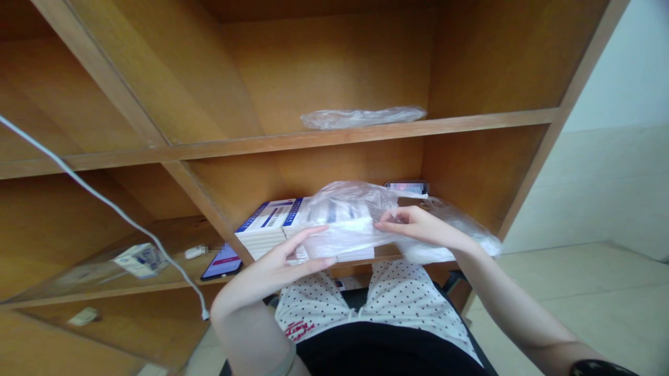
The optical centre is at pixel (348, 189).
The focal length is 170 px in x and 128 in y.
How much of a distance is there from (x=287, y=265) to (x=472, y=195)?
45.5 centimetres

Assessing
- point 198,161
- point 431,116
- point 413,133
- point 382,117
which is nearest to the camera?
point 413,133

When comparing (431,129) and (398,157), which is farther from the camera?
(398,157)

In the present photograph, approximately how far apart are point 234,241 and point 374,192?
27.1cm

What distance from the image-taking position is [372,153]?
23.25 inches

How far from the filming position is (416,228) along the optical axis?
237 millimetres

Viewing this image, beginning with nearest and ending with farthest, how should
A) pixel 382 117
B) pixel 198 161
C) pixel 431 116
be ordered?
pixel 198 161
pixel 382 117
pixel 431 116

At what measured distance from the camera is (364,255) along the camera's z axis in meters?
0.357

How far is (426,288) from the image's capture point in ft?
1.414

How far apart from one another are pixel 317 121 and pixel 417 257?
1.343ft

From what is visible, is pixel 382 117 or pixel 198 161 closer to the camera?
pixel 198 161

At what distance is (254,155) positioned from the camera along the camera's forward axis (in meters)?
0.433

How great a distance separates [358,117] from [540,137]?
285mm

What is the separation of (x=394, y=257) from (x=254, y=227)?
0.303 m

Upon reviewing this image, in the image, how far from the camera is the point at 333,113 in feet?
0.998

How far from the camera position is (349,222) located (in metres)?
0.287

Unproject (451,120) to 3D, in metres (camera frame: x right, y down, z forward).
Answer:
(0.138, -0.124, 0.229)

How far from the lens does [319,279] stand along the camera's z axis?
51.2 cm

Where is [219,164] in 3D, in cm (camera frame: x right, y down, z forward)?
(-22.8, -6.1, 30.0)

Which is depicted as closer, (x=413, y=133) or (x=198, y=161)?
(x=413, y=133)

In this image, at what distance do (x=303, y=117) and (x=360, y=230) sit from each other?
11.30 inches

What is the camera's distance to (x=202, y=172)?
0.852 feet

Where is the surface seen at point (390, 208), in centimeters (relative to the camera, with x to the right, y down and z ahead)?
(6.7, 3.8, 27.3)
